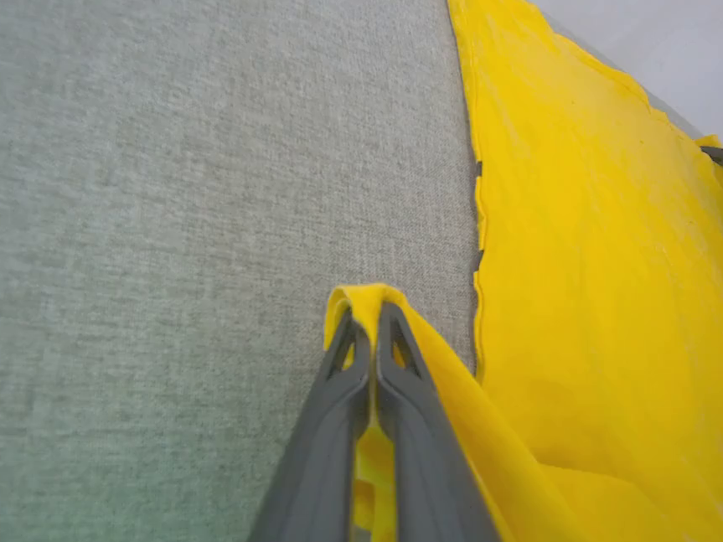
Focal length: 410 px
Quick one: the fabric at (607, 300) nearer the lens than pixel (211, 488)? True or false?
false
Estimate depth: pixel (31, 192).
It's 0.099 metres away.
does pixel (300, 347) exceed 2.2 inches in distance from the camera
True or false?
true
